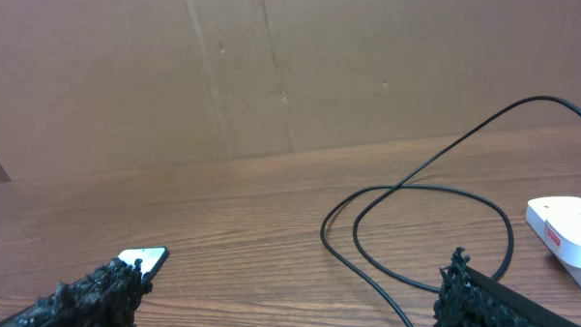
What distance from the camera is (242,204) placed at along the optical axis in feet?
1.699

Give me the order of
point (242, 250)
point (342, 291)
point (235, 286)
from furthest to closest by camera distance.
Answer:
point (242, 250)
point (235, 286)
point (342, 291)

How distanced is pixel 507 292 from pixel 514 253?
31.1cm

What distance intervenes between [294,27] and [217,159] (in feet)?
1.085

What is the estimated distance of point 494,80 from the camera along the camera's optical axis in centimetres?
53.8

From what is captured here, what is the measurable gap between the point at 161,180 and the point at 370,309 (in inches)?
20.77

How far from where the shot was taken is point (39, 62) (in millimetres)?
703

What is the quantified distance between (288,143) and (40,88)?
23.73 inches

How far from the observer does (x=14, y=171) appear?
0.875 meters

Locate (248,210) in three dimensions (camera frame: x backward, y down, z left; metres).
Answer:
(-0.495, 0.074, 0.065)

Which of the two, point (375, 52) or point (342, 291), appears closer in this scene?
point (342, 291)

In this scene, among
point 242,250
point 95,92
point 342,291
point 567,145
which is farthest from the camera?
point 95,92

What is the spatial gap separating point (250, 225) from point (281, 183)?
0.118 metres

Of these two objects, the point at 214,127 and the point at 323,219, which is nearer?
the point at 323,219

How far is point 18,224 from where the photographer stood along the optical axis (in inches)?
24.40

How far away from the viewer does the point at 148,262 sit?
0.411 metres

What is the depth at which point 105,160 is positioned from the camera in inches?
30.99

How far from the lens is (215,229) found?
466mm

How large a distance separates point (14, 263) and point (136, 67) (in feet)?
1.354

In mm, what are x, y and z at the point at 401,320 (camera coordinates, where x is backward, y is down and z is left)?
(-278, 141, -100)

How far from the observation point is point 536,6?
0.481 m

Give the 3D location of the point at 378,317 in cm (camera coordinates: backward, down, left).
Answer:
(-28.6, 14.2, -8.1)

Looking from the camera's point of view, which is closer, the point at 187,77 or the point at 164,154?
the point at 187,77
